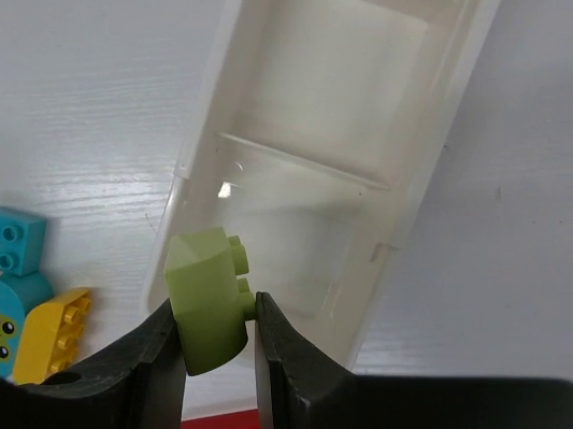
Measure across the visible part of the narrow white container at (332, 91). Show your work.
Real size ≈ 9.8 cm
Edges: (195, 113), (427, 184)
Size in pixels = sqrt((427 - 195)^2 + (184 - 113)^2) = 243 px
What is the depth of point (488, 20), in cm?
16.7
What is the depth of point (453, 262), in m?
0.231
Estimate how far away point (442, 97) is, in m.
0.166
